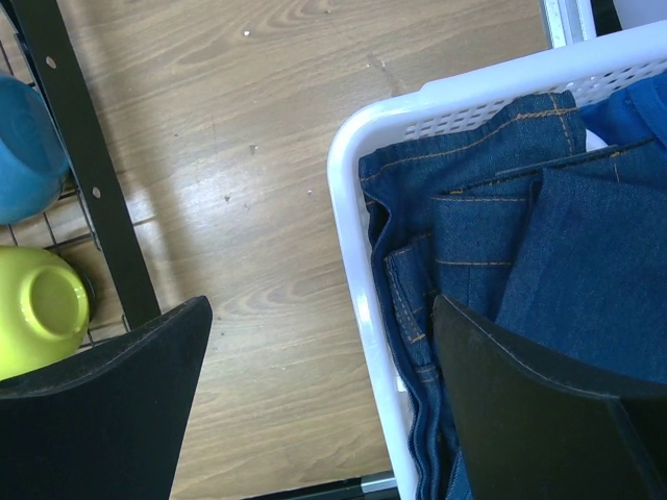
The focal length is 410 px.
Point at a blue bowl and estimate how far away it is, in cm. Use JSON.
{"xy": [33, 158], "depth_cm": 28.0}
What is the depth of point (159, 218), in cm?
35.8
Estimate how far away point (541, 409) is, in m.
0.070
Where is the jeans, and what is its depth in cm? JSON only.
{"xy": [538, 129], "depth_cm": 22.6}
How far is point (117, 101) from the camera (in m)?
0.343
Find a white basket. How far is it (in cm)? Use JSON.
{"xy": [594, 68], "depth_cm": 21.9}
